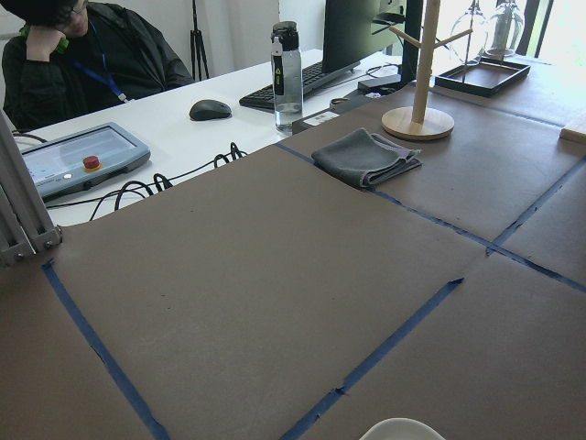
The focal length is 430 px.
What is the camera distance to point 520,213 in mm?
549

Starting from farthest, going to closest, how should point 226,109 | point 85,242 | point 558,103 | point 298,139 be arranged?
1. point 226,109
2. point 558,103
3. point 298,139
4. point 85,242

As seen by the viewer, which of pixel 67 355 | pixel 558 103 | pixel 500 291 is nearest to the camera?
pixel 67 355

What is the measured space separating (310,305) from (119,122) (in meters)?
0.895

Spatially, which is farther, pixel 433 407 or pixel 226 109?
pixel 226 109

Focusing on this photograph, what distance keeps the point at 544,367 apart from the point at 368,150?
399 mm

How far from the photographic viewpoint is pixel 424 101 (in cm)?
74.8

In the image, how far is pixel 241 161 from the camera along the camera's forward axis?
694 millimetres

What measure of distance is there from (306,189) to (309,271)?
175mm

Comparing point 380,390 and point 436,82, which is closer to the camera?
point 380,390

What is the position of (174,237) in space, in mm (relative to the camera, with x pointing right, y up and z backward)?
(-150, -19, -538)

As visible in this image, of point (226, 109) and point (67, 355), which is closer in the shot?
point (67, 355)

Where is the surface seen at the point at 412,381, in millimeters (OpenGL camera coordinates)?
(101, -135, -361)

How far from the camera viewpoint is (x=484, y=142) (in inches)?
28.26

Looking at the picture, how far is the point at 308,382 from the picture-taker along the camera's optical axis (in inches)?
14.34

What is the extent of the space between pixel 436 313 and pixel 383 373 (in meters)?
0.092

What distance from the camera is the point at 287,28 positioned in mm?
904

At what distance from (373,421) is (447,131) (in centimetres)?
54.7

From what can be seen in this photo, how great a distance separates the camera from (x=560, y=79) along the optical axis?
0.957 metres

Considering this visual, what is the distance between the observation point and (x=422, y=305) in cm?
42.9

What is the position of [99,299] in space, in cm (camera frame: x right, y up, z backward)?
(-20.7, -8.2, -45.5)

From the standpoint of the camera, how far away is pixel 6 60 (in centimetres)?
118.4

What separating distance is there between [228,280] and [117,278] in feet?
0.416
